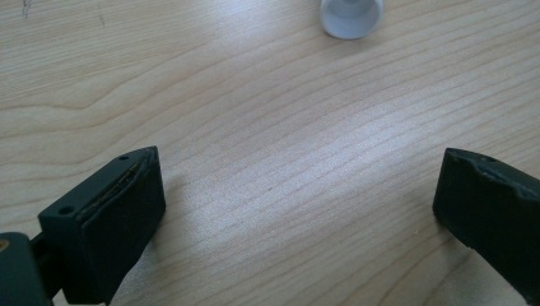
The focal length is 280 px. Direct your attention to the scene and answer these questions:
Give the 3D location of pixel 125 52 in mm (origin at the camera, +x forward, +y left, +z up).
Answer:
(124, 65, 45)

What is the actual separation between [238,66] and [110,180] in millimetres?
75

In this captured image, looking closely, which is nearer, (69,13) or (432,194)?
(432,194)

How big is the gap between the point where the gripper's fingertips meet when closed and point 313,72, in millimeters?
43

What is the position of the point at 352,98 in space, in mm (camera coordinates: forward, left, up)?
(113, -34, 22)

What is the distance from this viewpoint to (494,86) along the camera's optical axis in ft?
0.376

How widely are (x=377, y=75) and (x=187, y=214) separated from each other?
0.095 m

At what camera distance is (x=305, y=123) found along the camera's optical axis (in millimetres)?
108

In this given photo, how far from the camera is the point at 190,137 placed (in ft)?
0.348

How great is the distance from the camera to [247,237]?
91 millimetres

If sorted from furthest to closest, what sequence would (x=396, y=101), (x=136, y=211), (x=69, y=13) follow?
(x=69, y=13)
(x=396, y=101)
(x=136, y=211)

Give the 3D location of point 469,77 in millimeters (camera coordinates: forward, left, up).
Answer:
(117, -86, 32)

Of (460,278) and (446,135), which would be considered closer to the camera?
(460,278)

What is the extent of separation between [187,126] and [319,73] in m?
0.059

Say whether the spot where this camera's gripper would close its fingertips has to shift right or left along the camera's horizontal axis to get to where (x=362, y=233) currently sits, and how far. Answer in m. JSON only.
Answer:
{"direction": "right", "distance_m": 0.020}

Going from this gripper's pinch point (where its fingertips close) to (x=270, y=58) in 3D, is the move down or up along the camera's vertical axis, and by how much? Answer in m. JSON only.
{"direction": "up", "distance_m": 0.049}

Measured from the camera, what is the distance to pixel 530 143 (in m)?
0.104

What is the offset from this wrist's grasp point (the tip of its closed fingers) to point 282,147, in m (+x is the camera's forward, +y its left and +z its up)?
(-0.008, 0.006, 0.009)

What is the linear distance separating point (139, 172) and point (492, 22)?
166mm

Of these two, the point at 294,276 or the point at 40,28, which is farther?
the point at 40,28

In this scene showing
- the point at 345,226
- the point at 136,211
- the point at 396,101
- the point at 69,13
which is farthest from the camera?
the point at 69,13

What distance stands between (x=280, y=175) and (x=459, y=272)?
2.52 inches

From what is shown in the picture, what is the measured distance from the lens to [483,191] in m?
0.064

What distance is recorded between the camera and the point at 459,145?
10.4 centimetres

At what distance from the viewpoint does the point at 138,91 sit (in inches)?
4.55

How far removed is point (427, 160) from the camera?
0.101 metres

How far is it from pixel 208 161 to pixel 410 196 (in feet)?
0.240
